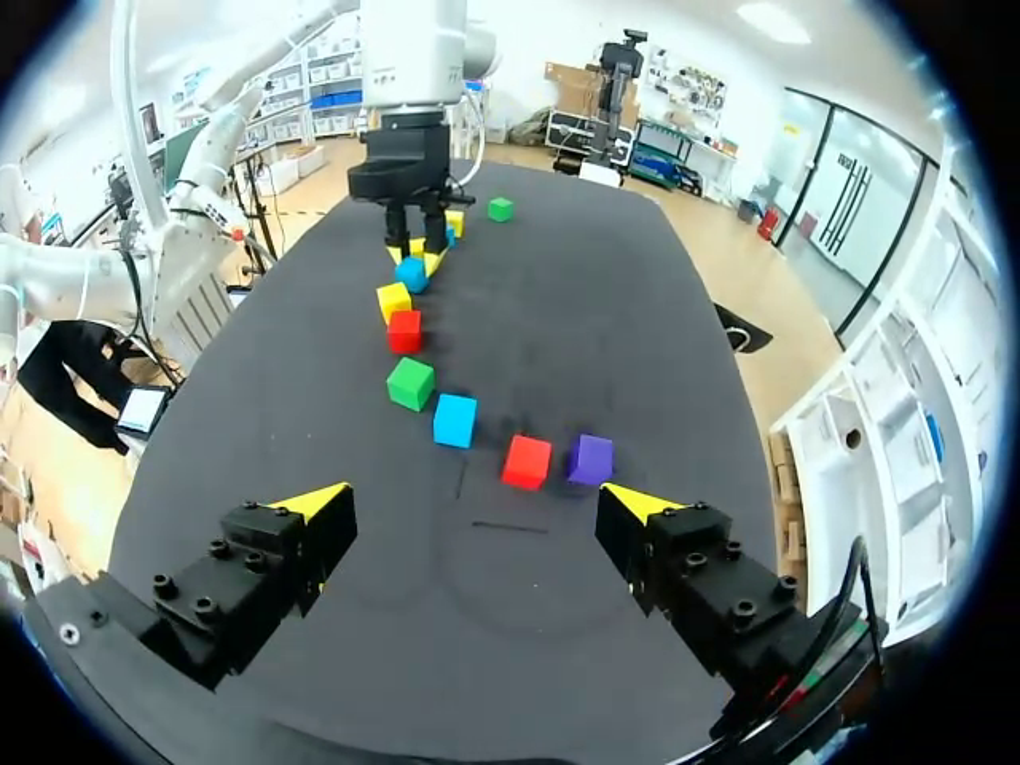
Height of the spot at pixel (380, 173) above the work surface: 0.158m
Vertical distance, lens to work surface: 0.254m
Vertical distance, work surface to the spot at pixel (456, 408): 0.030m
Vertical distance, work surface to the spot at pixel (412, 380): 0.029m
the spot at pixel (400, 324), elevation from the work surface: 0.029m
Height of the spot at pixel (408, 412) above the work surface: 0.000m
